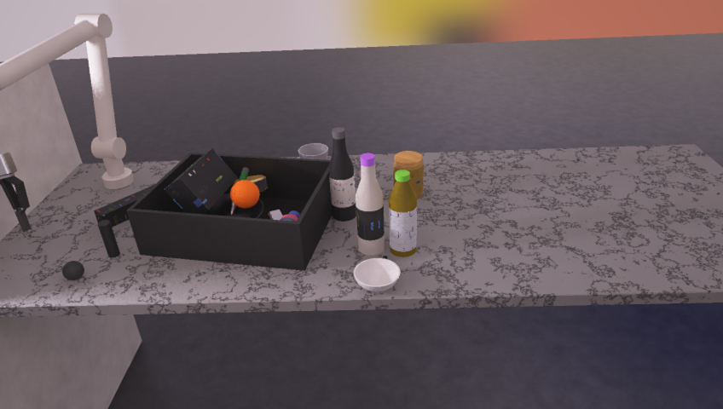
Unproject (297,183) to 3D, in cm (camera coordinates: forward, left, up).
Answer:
(143.5, 16.5, 5.4)

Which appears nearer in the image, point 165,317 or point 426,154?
point 426,154

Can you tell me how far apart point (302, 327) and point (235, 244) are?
1.024 meters

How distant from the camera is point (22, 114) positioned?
1455mm

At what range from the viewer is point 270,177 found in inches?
56.84

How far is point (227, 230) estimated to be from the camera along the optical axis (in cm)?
118.6

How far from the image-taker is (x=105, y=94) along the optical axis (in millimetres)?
1480

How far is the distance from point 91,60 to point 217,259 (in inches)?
26.38

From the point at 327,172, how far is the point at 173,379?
3.596 feet

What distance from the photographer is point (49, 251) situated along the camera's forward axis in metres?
1.307

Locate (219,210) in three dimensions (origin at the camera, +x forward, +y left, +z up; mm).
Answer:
(1403, 361, -16)

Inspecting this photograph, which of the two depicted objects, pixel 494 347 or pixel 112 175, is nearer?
pixel 112 175

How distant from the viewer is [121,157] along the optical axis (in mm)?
1542

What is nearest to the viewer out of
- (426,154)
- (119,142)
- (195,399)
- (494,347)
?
(119,142)

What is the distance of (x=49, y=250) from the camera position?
1.310m

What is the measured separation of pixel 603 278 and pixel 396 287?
16.64 inches

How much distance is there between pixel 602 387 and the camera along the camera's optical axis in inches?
72.22
